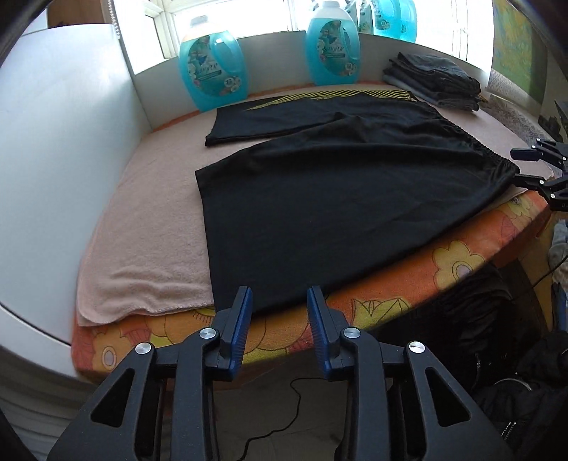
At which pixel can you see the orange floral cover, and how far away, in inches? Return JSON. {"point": [458, 262], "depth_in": 5.7}
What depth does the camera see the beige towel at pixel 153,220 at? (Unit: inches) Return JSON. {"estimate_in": 9.1}
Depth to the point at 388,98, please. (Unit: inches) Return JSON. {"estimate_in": 15.6}
